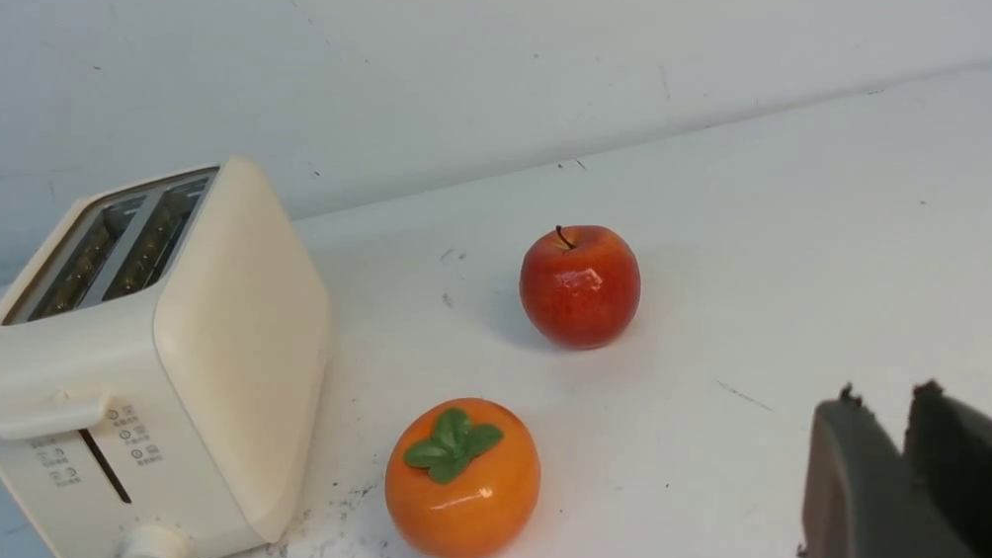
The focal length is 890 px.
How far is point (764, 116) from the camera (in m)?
0.821
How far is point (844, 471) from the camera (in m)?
0.092
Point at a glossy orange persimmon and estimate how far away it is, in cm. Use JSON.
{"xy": [462, 480], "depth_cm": 44.4}
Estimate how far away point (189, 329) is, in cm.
44.1
